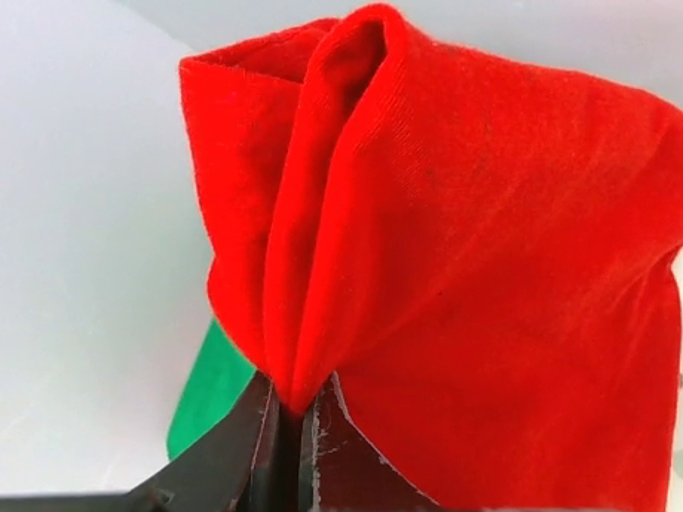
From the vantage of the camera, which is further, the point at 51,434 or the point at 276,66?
the point at 51,434

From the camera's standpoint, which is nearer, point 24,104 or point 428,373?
point 428,373

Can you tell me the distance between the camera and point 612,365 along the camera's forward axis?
27.3 centimetres

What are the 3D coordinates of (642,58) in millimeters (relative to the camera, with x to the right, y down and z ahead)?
(146, -96, 285)

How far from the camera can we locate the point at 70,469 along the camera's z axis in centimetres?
37.9

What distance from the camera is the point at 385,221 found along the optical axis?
142 mm

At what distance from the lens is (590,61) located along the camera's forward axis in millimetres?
300

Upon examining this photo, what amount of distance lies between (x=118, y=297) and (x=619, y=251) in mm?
311

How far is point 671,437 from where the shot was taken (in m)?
0.277

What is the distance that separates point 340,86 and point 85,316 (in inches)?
12.28

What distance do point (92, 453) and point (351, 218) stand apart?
34.4cm

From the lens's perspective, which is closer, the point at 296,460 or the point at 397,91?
the point at 296,460

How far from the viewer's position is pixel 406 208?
146 mm

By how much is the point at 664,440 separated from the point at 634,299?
0.227 feet

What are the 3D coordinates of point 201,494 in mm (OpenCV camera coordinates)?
(-17, 29, 70)

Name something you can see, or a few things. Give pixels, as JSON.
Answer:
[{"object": "bunched red shirt", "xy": [484, 247]}]

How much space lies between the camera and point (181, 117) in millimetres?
418

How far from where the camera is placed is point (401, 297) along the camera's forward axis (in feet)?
0.519
